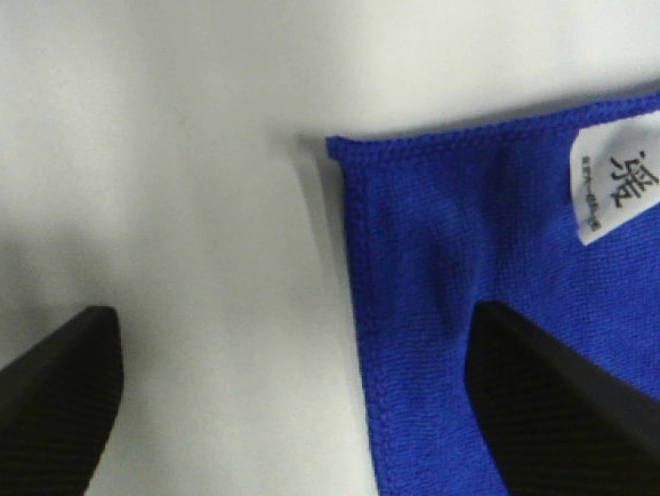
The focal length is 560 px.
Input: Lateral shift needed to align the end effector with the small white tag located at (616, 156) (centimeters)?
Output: 7.6 cm to the right
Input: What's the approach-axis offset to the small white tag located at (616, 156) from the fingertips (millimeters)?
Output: 26 mm
